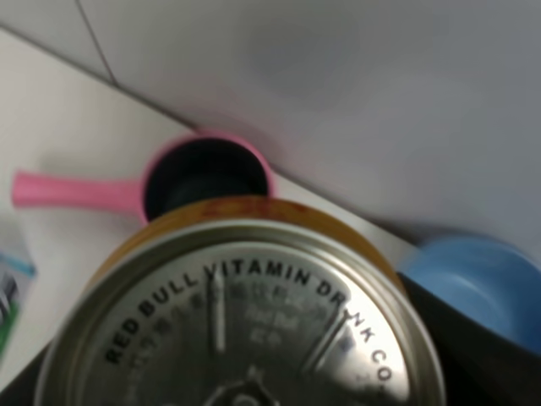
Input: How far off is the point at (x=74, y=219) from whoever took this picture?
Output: Approx. 35.9 centimeters.
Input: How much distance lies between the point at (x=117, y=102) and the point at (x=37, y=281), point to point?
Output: Approx. 15.0 centimeters.
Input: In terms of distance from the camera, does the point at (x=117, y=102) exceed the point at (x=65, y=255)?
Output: Yep.
